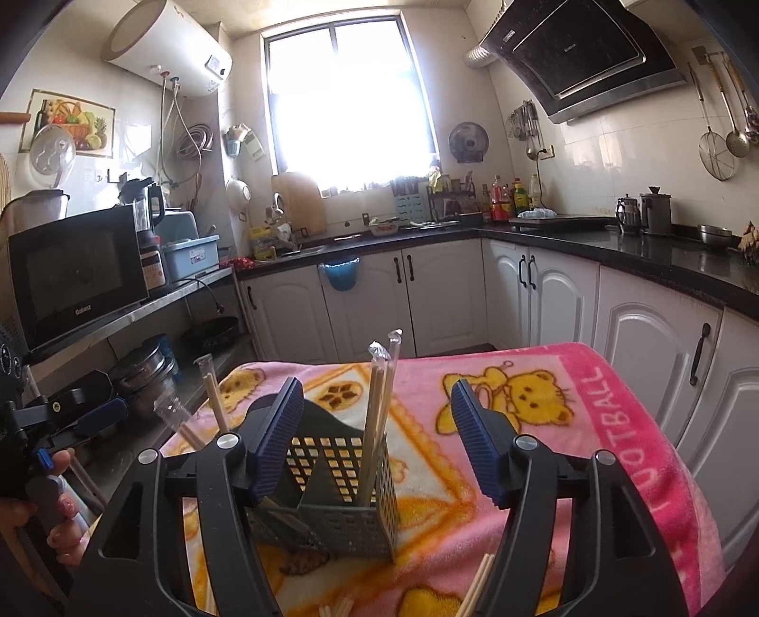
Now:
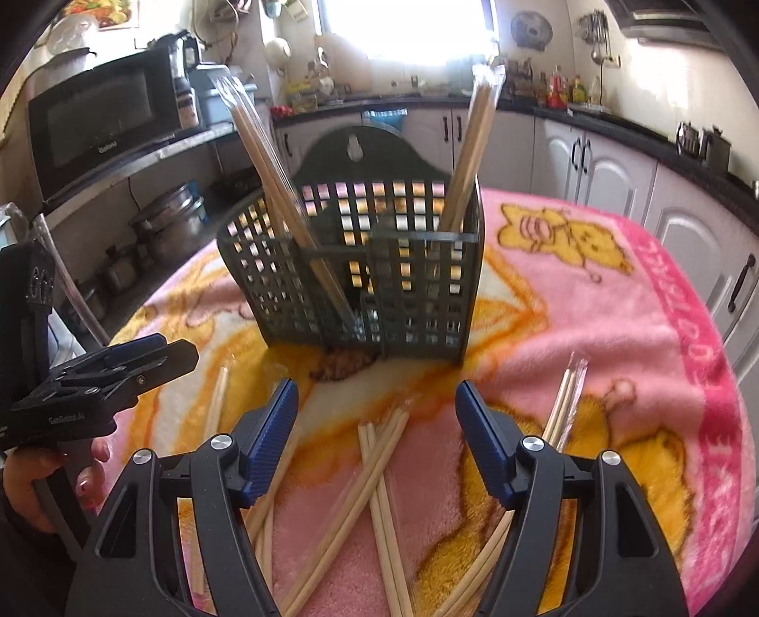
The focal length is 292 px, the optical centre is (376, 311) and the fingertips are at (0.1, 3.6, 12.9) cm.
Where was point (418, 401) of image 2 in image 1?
[360, 591]
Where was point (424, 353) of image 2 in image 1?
[365, 555]
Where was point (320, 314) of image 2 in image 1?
[279, 533]
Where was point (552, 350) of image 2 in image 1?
[474, 538]
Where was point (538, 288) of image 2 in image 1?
[469, 476]
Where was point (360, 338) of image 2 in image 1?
[314, 547]
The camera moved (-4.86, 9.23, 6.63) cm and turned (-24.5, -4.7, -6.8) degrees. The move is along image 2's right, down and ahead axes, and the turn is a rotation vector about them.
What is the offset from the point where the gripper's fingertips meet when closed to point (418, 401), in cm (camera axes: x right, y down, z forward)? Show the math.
In image 1: (360, 591)
Lens distortion: too large to triangulate
Estimated depth ≈ 19.2 cm
Right of the camera ≈ 2.8 cm
Down from the camera ≈ 6.1 cm
From the fingertips = (right, down, depth) − fingertips = (2.8, 6.1, 19.2) − (0.1, 3.6, 12.9) = (2.7, 2.5, 6.3) cm
Between the fingers? no
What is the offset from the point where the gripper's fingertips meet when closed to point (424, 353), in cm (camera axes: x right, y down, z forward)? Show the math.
In image 1: (365, 555)
Lens distortion: too large to triangulate
Estimated depth ≈ 21.4 cm
Right of the camera = (x − centre x) × depth / focal length = (424 − 376) × 21.4 / 292 = 3.5 cm
Down from the camera = (y − centre y) × depth / focal length = (353 − 311) × 21.4 / 292 = 3.1 cm
From the fingertips = (right, down, depth) − fingertips = (3.5, 3.1, 21.4) − (0.1, 3.6, 12.9) = (3.4, -0.5, 8.5) cm
Between the fingers? no
